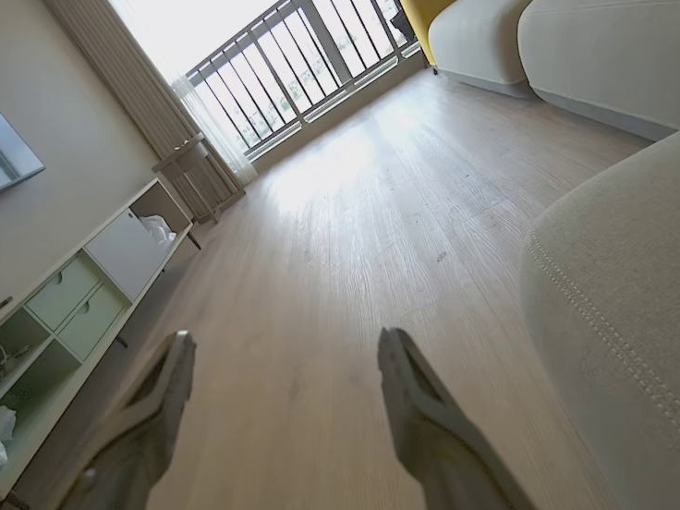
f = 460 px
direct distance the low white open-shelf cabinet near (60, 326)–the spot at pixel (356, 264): 0.99 m
